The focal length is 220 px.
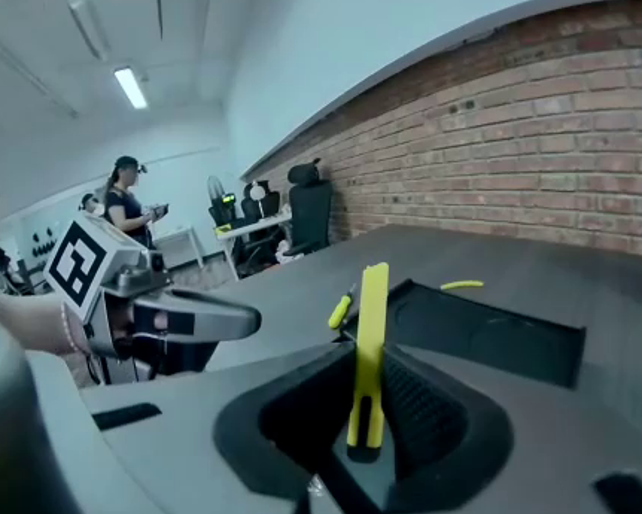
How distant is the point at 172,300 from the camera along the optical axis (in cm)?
18.1

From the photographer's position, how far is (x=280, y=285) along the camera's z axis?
0.625 m

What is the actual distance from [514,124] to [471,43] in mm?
325

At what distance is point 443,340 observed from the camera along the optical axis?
0.209 metres

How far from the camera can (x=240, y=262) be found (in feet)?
6.632

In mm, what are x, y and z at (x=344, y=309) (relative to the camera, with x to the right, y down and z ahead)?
(43, 99, 421)

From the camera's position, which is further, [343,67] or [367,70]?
[343,67]

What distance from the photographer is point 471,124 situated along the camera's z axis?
589 mm

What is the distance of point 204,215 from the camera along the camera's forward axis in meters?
4.227

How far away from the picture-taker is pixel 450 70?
56.1 centimetres

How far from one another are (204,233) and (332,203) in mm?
3567

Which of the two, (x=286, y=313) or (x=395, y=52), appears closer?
(x=286, y=313)

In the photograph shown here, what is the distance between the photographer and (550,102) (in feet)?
1.118

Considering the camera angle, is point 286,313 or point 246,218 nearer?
point 286,313

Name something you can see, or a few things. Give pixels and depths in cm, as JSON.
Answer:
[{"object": "knife", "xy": [373, 315], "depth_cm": 11.6}, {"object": "box", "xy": [499, 330], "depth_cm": 18.6}]

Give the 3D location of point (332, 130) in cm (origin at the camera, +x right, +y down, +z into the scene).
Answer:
(5.4, -80.3, 131.0)

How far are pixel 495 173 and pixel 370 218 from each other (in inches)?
30.20

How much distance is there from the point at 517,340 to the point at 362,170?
1.186 meters
